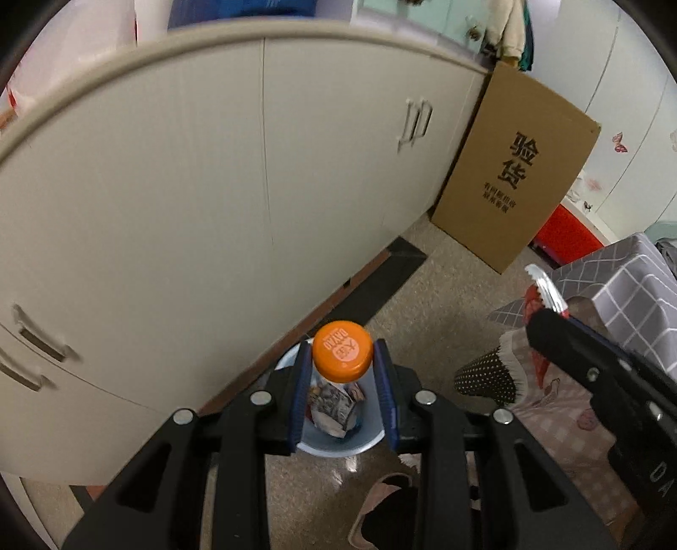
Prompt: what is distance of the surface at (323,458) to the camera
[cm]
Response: 58.5

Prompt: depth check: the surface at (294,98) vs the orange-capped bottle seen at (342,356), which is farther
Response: surface at (294,98)

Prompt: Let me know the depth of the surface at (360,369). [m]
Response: 0.110

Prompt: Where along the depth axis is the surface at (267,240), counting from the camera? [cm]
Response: 39.5

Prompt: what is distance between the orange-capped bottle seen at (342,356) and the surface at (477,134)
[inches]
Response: 40.2

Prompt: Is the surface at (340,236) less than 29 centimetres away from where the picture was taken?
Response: No

